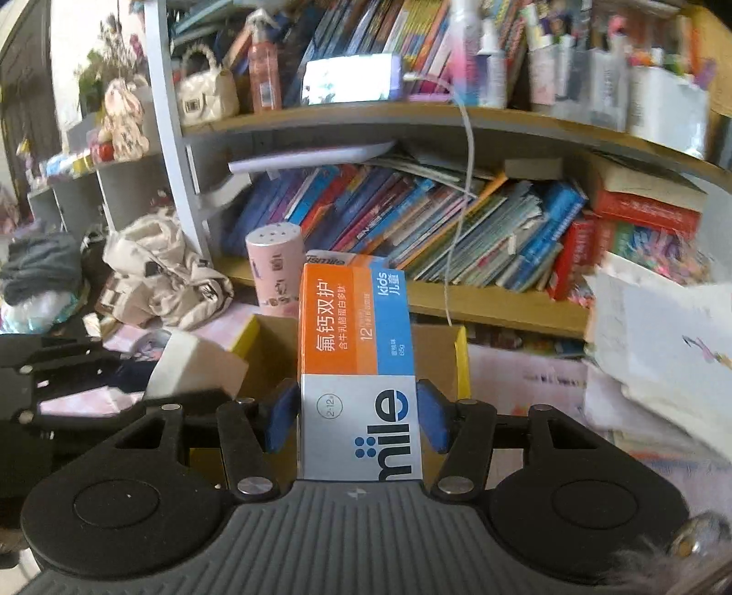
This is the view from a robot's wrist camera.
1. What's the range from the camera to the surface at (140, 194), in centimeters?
Measured from the camera, the surface at (140, 194) is 83.6cm away.
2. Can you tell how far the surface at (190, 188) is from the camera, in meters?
The surface at (190, 188) appears at a camera distance of 0.538m.
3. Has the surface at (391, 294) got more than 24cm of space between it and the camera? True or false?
false
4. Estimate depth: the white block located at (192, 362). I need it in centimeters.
Measured from the camera, the white block located at (192, 362) is 16.1cm away.
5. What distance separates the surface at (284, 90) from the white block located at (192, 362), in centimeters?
The straight-line distance between the surface at (284, 90) and the white block located at (192, 362) is 45.6cm.
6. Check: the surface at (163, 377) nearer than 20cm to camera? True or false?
true
